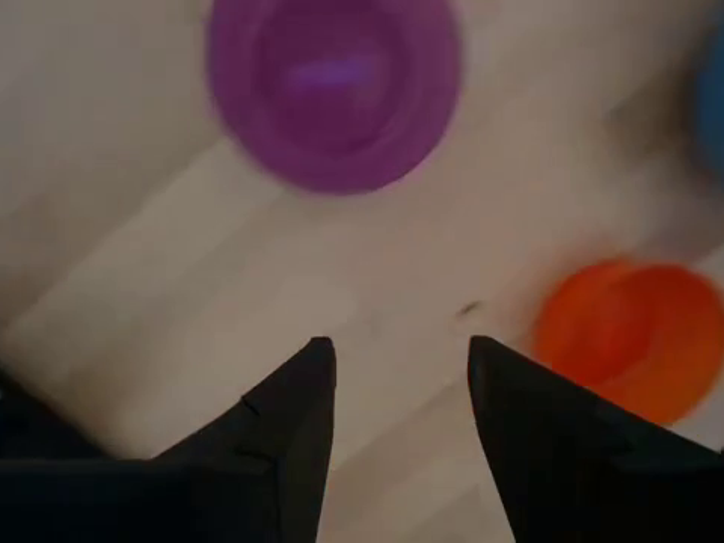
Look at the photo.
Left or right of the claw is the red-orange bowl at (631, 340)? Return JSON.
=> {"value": "right"}
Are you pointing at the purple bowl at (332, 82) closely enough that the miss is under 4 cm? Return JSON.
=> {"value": false}
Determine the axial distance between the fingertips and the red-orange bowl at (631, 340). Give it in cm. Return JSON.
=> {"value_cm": 20.9}
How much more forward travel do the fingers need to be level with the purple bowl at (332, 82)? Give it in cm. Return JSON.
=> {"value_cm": 18.7}
